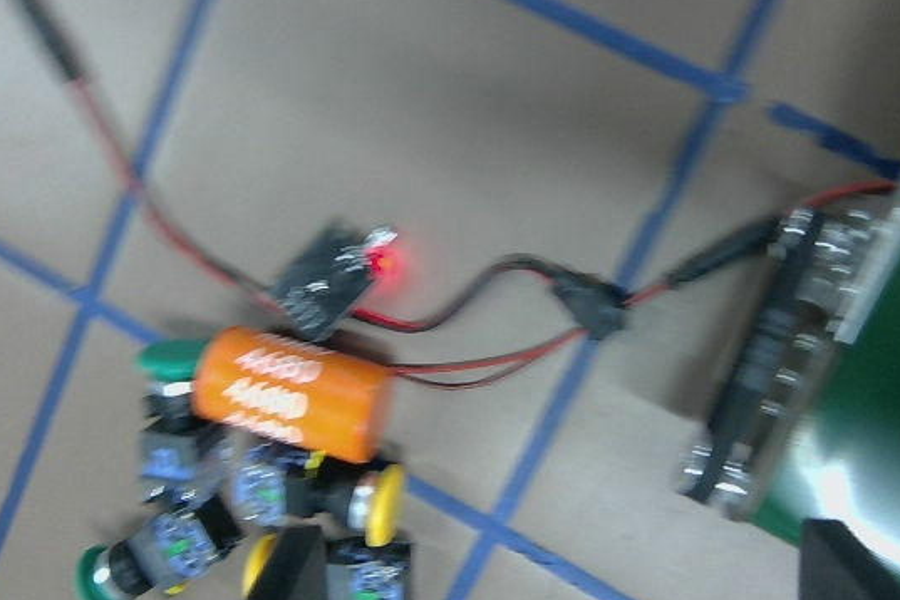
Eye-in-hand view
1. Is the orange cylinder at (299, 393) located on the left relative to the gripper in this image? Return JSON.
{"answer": true}
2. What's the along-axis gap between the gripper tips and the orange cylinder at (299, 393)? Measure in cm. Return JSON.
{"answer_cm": 18.6}
